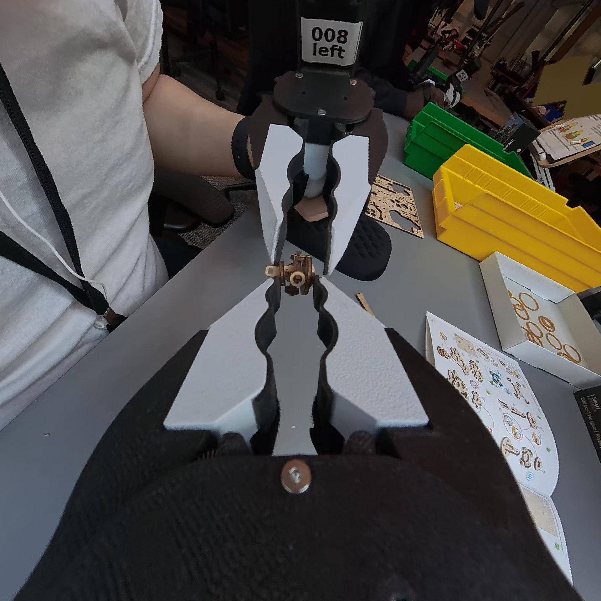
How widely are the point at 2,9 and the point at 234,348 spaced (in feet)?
0.580

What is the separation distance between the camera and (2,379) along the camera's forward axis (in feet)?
0.496

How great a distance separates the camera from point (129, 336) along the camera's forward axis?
197 mm

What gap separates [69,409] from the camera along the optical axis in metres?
0.161

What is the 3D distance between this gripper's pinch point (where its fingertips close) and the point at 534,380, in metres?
0.370

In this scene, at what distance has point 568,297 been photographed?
1.469 ft

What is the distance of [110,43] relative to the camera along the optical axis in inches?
6.27

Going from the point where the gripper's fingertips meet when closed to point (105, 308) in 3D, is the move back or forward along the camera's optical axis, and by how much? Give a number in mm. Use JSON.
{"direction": "forward", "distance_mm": 36}

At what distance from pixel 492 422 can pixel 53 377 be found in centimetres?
37.5

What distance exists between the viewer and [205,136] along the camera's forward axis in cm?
27.2

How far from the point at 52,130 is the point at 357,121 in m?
0.181

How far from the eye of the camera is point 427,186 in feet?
1.956

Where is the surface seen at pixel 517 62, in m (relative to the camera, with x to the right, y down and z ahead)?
(4.032, -4.422, 4.690)

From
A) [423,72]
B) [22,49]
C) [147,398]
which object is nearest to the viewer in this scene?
[147,398]

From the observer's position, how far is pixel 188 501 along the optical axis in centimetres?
4.7

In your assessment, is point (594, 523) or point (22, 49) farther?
point (594, 523)

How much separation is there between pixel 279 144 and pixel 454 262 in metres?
0.383

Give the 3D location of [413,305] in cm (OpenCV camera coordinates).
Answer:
(14.8, 0.6, 33.1)

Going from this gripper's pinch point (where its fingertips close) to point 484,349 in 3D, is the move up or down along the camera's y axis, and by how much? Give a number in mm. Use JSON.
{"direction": "down", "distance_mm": 76}

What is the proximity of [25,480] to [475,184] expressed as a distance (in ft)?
2.427

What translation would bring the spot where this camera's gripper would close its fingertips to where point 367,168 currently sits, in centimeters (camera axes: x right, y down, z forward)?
(4.5, -7.2, 1.1)

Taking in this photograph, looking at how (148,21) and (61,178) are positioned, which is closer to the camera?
(61,178)

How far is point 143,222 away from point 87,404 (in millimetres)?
160

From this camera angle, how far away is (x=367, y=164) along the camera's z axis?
0.165m

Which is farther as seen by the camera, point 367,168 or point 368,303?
point 368,303

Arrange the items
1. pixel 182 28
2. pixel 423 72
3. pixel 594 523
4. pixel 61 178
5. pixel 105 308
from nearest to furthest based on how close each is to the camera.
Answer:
pixel 61 178, pixel 105 308, pixel 594 523, pixel 423 72, pixel 182 28

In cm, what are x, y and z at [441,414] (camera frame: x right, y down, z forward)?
(3.7, 3.0, 6.5)
